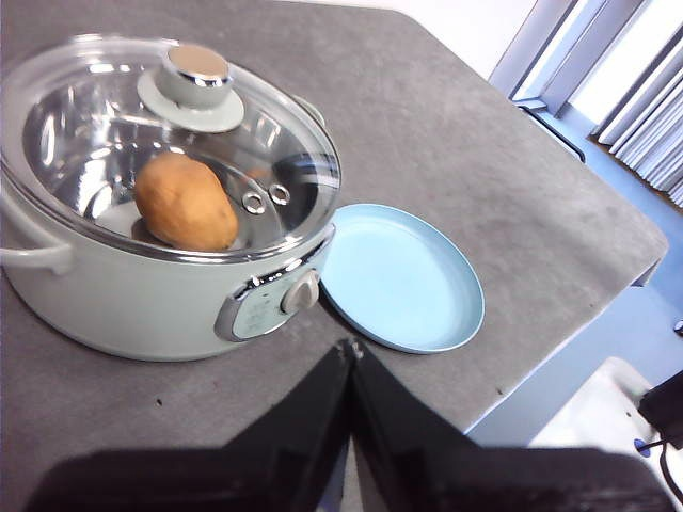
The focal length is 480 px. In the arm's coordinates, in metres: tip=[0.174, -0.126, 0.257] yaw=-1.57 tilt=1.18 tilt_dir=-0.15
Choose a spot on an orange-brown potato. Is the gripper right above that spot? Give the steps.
Orange-brown potato: at (184, 202)
Going straight down, the gripper lands: below the image
Gap right in the image ≈ -0.077 m
Gap up in the image ≈ 0.212 m
Image right, in the arm's axes = (cos(yaw), sin(yaw)) = (cos(-1.57), sin(-1.57)) = (0.001, -1.000)
Image up, in the arm's axes = (-sin(yaw), cos(yaw)) = (1.000, 0.001)
Move = gap right × image right + gap up × image up = -0.077 × (0.001, -1.000) + 0.212 × (1.000, 0.001) = (0.212, 0.077) m
New position = tip + move = (0.174, -0.126) + (0.212, 0.077) = (0.386, -0.049) m
Length of the move = √(0.212² + 0.077²) = 0.226 m
Lined up (within 0.02 m)? 0.226 ≥ 0.02, so no
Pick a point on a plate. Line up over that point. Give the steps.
Plate: at (406, 280)
Going straight down, the gripper lands: below the image
Gap right in the image ≈ 0.159 m
Gap up in the image ≈ 0.294 m
Image right, in the arm's axes = (cos(yaw), sin(yaw)) = (cos(-1.57), sin(-1.57)) = (0.001, -1.000)
Image up, in the arm's axes = (-sin(yaw), cos(yaw)) = (1.000, 0.001)
Move = gap right × image right + gap up × image up = 0.159 × (0.001, -1.000) + 0.294 × (1.000, 0.001) = (0.294, -0.159) m
New position = tip + move = (0.174, -0.126) + (0.294, -0.159) = (0.468, -0.285) m
Length of the move = √(0.294² + (-0.159)²) = 0.334 m
Lined up already (within 0.02 m)? 0.334 ≥ 0.02, so no
